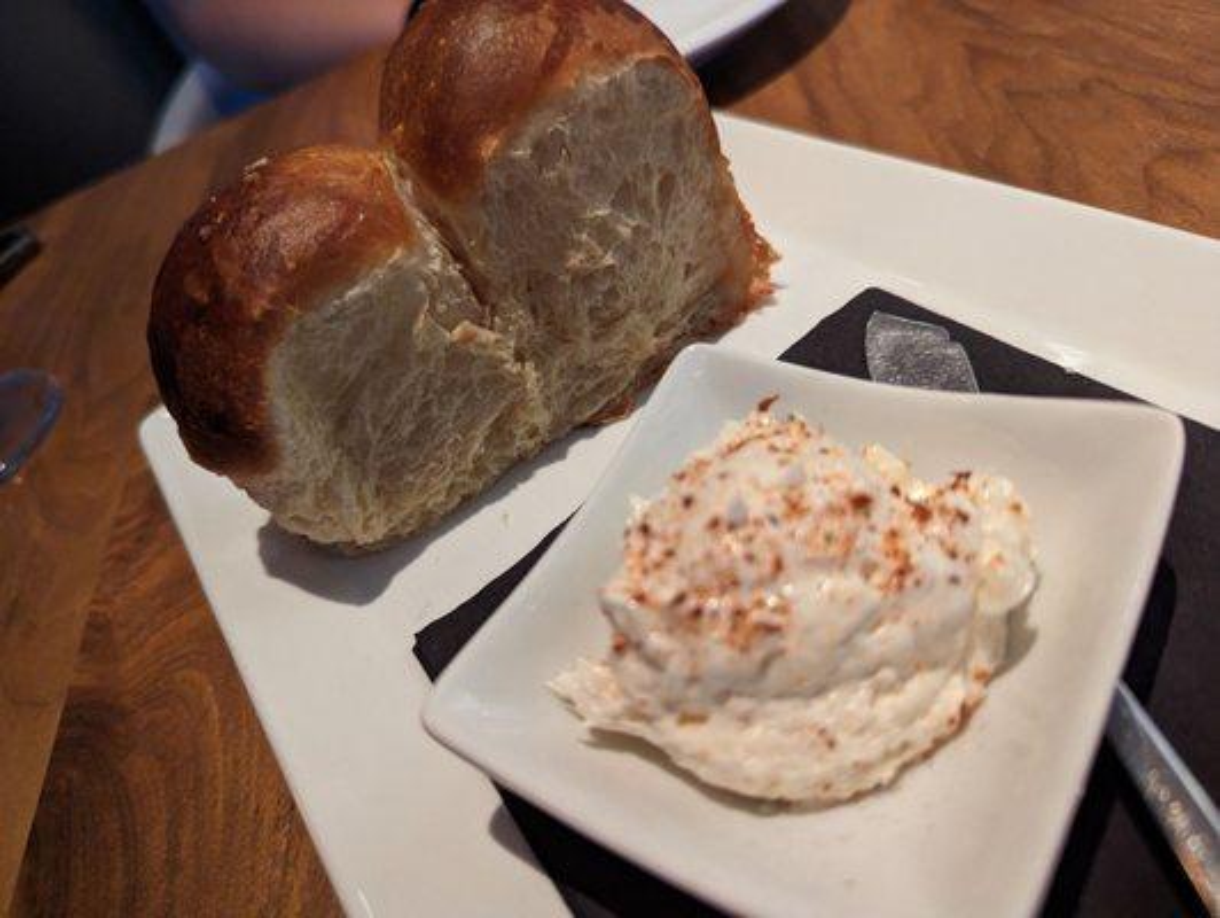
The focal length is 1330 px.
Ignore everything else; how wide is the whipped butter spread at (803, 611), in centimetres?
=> 6.5 centimetres
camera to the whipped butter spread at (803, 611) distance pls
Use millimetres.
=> 172 millimetres
